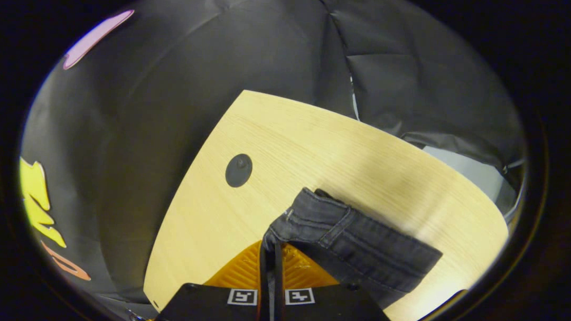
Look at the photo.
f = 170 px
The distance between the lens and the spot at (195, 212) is eleven inches.
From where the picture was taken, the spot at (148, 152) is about ten inches away.
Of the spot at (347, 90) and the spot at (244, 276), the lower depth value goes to the spot at (244, 276).
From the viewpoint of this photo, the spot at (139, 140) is nine inches away.
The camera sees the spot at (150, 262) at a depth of thirteen inches.
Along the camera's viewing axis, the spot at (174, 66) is nine inches out.
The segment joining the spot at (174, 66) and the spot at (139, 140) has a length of seven inches.
